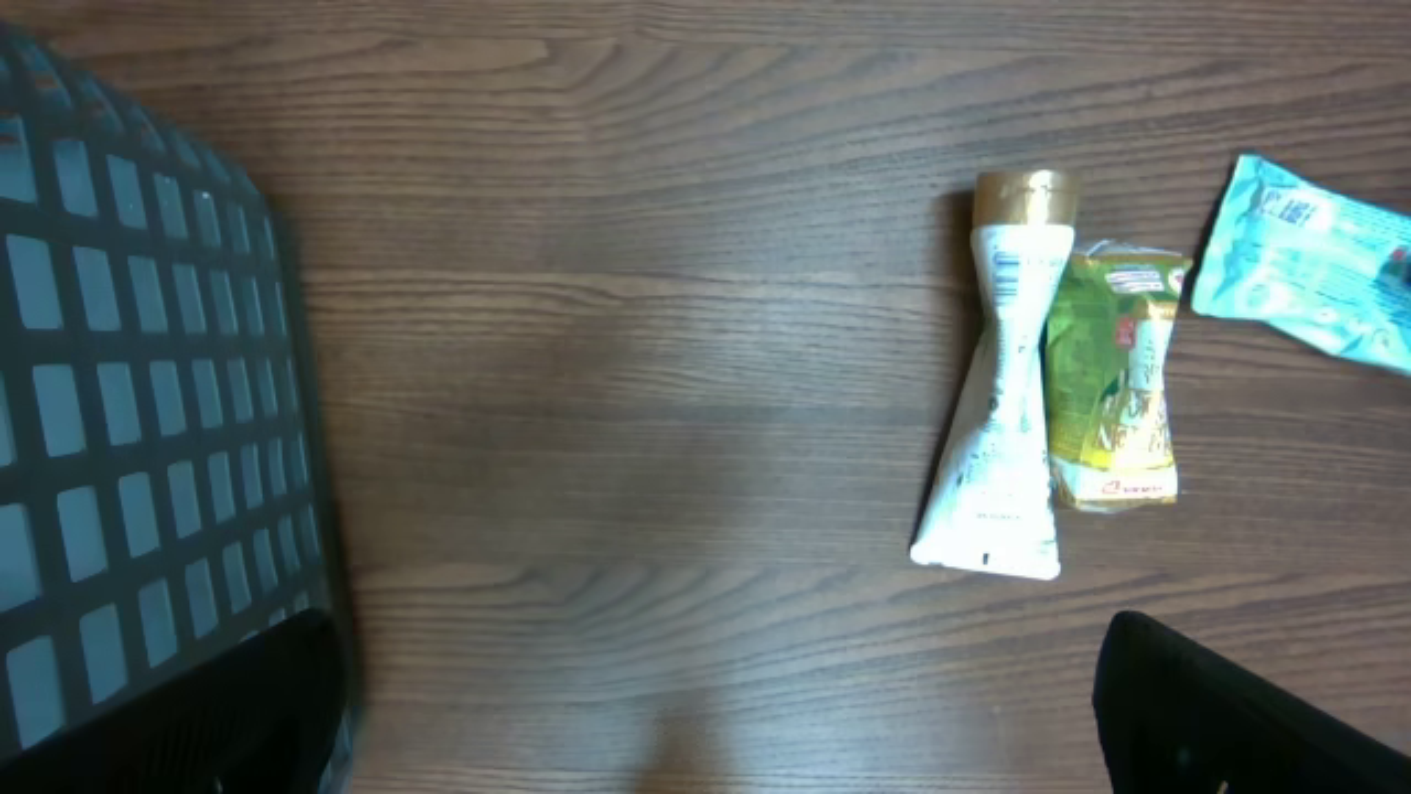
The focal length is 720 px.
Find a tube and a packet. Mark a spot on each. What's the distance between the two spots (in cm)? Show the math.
Tube: at (986, 519), depth: about 37.6 cm
Packet: at (1306, 265), depth: about 38.1 cm
Difference across the image: about 22.1 cm
Depth difference = 38.1 - 37.6 = 0.5 cm
Total distance = sqrt(difference across the image^2 + depth difference^2) = sqrt(22.1^2 + 0.5^2) = 22.1 cm
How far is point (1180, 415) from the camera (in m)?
0.397
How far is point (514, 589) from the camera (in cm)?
40.5
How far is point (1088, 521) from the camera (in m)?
0.402
